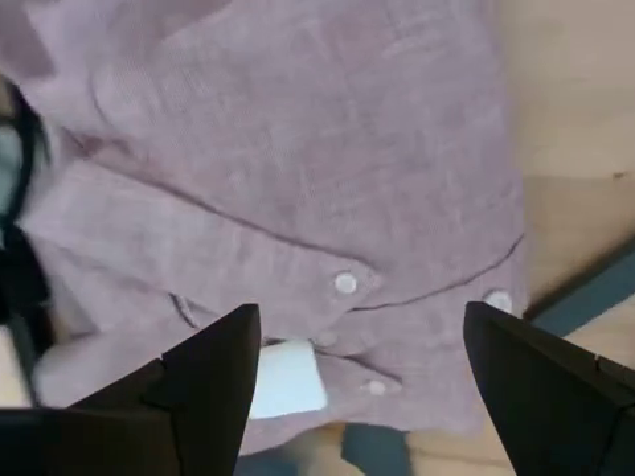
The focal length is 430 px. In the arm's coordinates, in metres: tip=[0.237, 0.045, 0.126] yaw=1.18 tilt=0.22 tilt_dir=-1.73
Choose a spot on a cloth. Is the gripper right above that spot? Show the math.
Cloth: at (287, 179)
Going straight down, the gripper lands at: (380, 228)
Gap right in the image ≈ -0.034 m
Gap up in the image ≈ 0.020 m
Image right, in the arm's axes = (cos(yaw), sin(yaw)) = (cos(1.18), sin(1.18)) = (0.381, 0.925)
Image up, in the arm's axes = (-sin(yaw), cos(yaw)) = (-0.925, 0.381)
Move = gap right * image right + gap up * image up = -0.034 * (0.381, 0.925) + 0.020 * (-0.925, 0.381) = (-0.031, -0.024) m
Target = tip + move = (0.237, 0.045) + (-0.031, -0.024) = (0.206, 0.021) m
Length of the move = sqrt((-0.031)^2 + (-0.024)^2) = 0.039 m
Lined up (within 0.02 m)? 0.039 >= 0.02, so no
